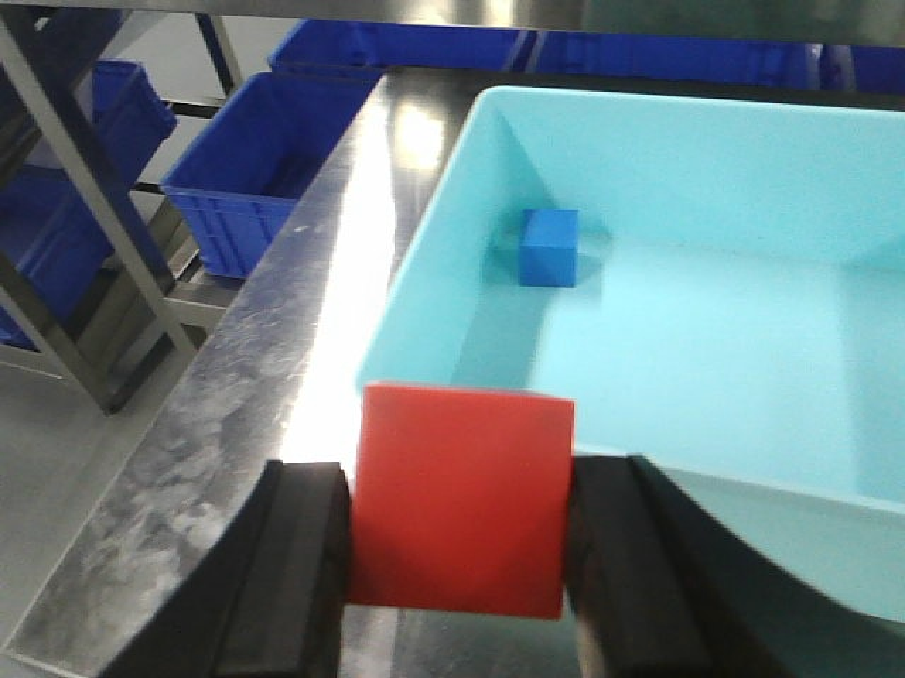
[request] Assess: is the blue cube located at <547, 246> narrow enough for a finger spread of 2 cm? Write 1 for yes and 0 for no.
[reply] 0
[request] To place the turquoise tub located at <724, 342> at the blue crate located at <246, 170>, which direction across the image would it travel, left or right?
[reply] left
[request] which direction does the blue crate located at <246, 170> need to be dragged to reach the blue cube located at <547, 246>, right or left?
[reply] right
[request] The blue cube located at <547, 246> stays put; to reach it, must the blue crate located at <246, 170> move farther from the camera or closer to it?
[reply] closer
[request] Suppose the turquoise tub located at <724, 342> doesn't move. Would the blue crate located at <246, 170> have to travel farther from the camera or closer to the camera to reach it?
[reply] closer
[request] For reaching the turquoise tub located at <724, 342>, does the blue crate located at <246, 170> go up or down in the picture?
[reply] down
